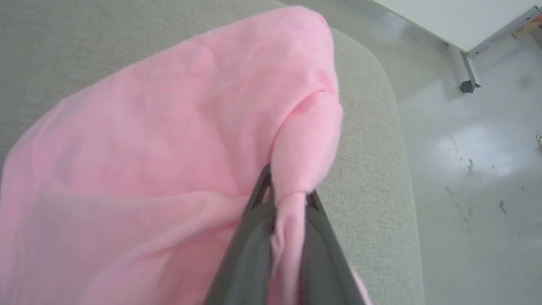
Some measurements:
1. For the point at <362, 155> and the point at <54, 2>, whose distance to the camera is larger?
point at <362, 155>
2. For the point at <127, 145> and the point at <443, 48>, whose distance to the camera is larger?
point at <443, 48>
3. For the point at <13, 29> and the point at <363, 27>, whose distance to the camera is larger?
point at <363, 27>
4. How far back from the lens is the point at <462, 35> in centimeters? No need to be exact. Digits only.
107
